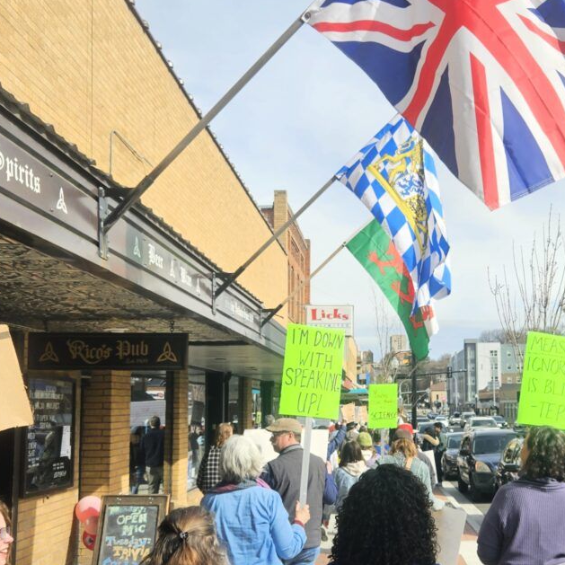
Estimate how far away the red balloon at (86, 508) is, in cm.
745.3
